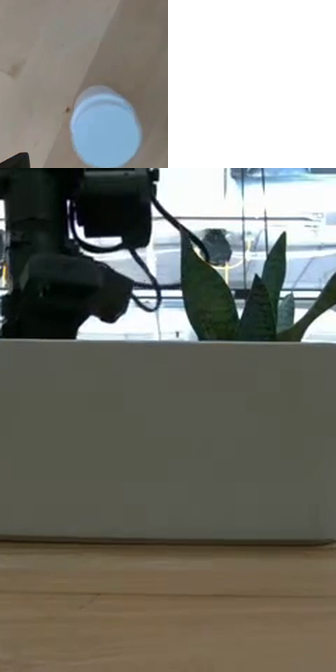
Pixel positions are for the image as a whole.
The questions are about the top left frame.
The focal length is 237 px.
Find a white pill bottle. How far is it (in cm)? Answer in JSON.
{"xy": [106, 126], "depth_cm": 12.1}
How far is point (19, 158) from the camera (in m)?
0.097
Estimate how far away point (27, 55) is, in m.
0.181
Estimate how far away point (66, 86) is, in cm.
18.7
